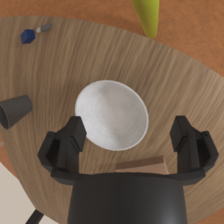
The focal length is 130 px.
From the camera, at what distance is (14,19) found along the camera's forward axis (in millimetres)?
249

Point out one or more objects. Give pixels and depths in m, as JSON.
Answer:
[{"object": "bowl", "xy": [112, 115], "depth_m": 0.265}, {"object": "cube", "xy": [27, 36], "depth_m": 0.230}, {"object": "cup", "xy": [13, 111], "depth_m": 0.268}, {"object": "plug", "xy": [44, 28], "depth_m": 0.225}]

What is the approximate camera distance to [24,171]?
0.600 m

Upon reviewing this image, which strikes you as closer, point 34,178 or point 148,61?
point 148,61

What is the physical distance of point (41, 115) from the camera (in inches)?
13.42

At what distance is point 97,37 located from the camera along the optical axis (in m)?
0.215

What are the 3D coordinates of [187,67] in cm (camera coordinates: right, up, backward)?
(12.7, 7.6, -18.9)

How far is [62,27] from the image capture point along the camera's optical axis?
0.739ft

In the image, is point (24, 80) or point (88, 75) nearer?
point (88, 75)

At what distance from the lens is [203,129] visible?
8.62 inches

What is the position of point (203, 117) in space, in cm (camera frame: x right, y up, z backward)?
(17.5, -1.0, -21.1)

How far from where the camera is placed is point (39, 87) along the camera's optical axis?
0.306m

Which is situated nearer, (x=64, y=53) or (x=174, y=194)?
(x=174, y=194)

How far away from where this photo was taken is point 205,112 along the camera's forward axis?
0.206 meters

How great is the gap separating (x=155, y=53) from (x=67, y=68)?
0.579 ft

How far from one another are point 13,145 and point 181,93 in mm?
710

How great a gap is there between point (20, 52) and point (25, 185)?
0.949m

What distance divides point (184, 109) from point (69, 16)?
1.276m
